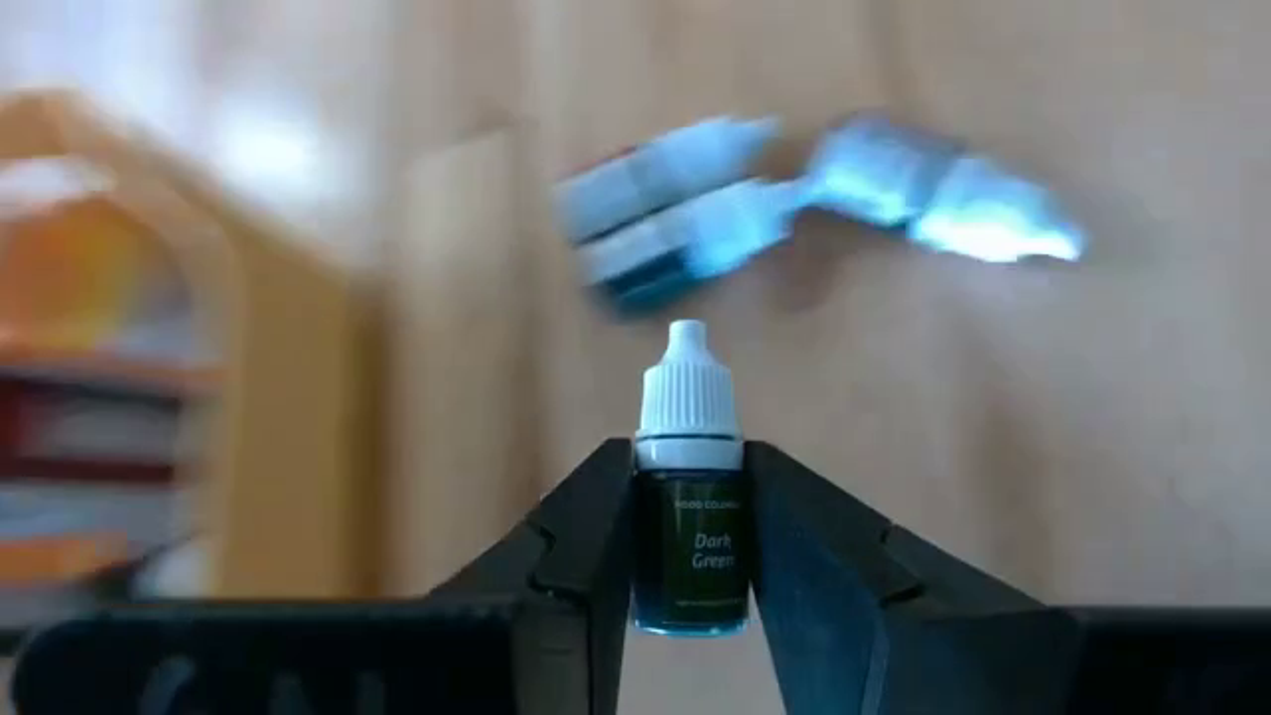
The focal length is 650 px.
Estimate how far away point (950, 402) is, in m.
0.123
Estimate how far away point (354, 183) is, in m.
0.203
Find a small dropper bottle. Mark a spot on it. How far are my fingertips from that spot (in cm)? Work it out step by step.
Where the fingertips would meet: at (699, 475), depth ≈ 11.0 cm
Small dropper bottle: at (690, 592), depth ≈ 8.9 cm
Ahead = object depth − fingertip depth = 8.9 − 11.0 = -2.1 cm
Right of the fingertips ≈ -0.3 cm
Down from the fingertips ≈ 1.3 cm
Total distance = √(ahead² + right² + down²) = √((-2.1)² + (-0.3)² + 1.3²) = 2.5 cm
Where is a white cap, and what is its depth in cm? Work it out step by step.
Location: (686, 410)
Edges: (644, 379), (731, 379)
Span in pixels = 731 − 644 = 87 px
Physical span ≈ 1.4 cm
Distance from the camera = focal length × physical span ÷ span in pixels = 650 × 1.4 ÷ 87 = 10.5 cm
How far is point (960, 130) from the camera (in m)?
0.133
